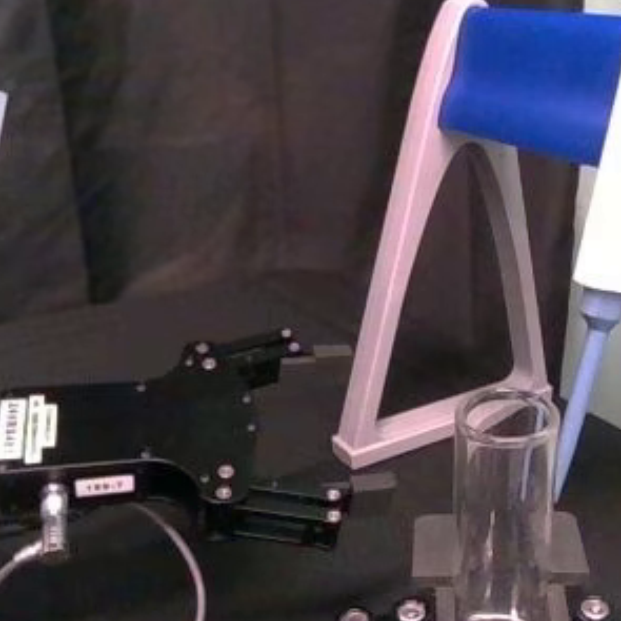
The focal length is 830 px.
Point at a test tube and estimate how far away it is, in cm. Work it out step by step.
Location: (506, 426)
Opposite edges: (459, 548), (546, 548)
Size in pixels = 546 − 459 = 87 px
True size ≈ 1.5 cm
Depth = focal length × true size ÷ size in pixels = 830 × 1.5 ÷ 87 = 14.3 cm
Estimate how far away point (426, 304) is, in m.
0.937
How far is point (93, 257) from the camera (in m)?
0.735
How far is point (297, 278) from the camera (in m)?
0.812
